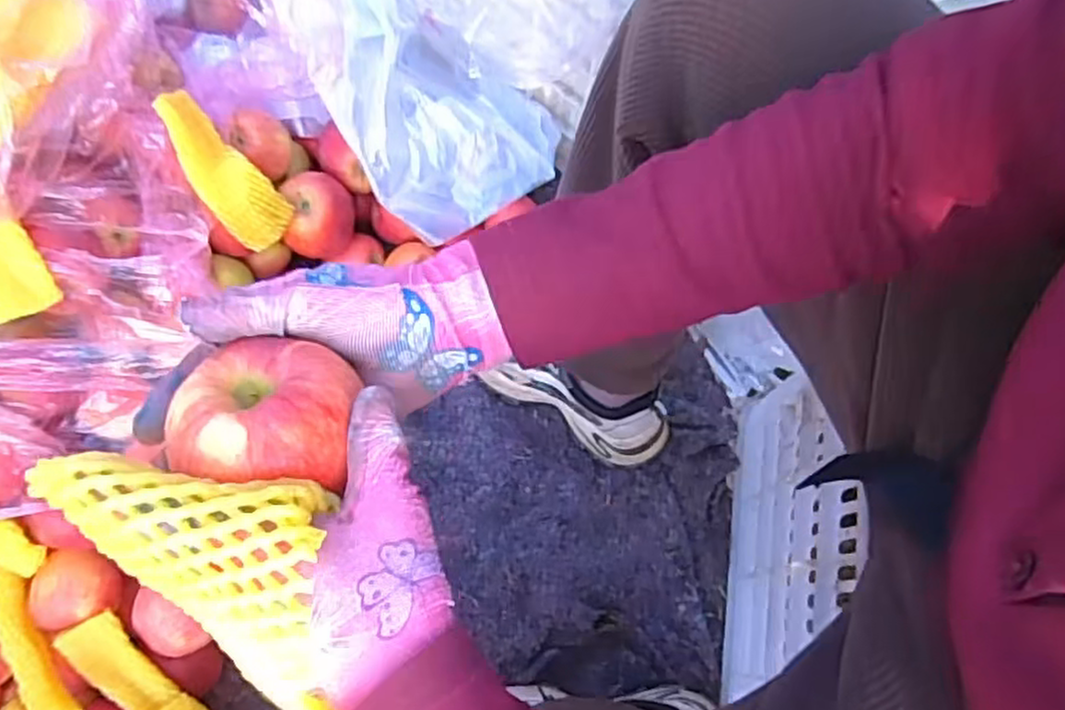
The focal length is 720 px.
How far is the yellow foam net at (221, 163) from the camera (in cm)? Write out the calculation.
Edge pixels: (153, 102), (282, 239)
Actual span ≈ 17.1 cm
Span in pixels = √((282 − 153)² + (239 − 102)²) = 188 px
Depth = focal length × actual span ÷ span in pixels = 720 × 17.1 ÷ 188 = 65.5 cm
